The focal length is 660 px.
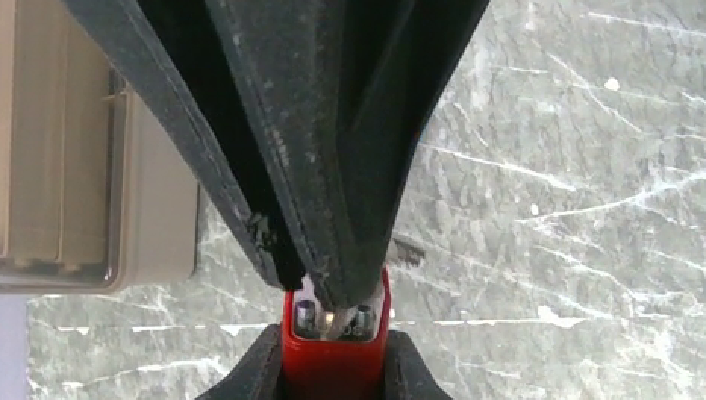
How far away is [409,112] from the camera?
0.325 feet

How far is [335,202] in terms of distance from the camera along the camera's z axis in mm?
88

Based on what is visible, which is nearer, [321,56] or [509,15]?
[321,56]

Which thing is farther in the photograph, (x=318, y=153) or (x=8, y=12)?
(x=8, y=12)

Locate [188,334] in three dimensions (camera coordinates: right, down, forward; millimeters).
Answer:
(-160, 131, 632)

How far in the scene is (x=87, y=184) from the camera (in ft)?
1.758

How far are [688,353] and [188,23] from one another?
45.4 centimetres

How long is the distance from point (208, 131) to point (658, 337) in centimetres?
44.2

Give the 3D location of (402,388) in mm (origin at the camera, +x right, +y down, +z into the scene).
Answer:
(8, 30, 100)

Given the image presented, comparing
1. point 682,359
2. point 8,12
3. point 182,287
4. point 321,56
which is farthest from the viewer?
point 182,287

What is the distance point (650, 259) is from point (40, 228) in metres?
0.450

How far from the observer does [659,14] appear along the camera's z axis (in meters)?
0.479

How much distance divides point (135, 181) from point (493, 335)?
32.0 cm

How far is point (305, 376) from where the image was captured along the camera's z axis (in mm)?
111

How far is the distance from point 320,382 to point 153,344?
59.0cm

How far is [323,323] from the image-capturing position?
4.44 inches

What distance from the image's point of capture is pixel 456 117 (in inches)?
21.17

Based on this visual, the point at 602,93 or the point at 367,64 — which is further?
the point at 602,93

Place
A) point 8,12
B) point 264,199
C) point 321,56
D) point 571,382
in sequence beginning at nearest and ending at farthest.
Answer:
point 321,56, point 264,199, point 571,382, point 8,12

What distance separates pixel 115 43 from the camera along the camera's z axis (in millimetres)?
80

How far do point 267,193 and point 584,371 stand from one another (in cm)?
43.0

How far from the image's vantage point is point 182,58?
0.080 meters

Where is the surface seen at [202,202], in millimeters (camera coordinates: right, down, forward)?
(-146, 3, 644)
